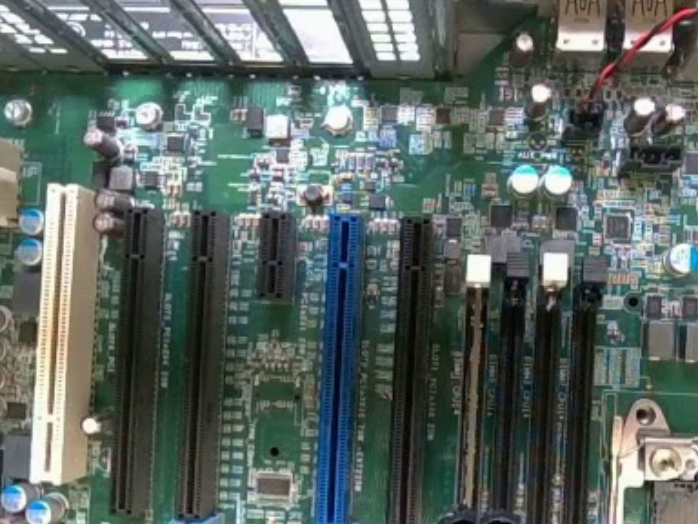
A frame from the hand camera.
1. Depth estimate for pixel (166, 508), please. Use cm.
21.4 centimeters.
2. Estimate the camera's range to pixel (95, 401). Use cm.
22.1 centimeters.
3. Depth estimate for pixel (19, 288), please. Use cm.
22.5 centimeters.
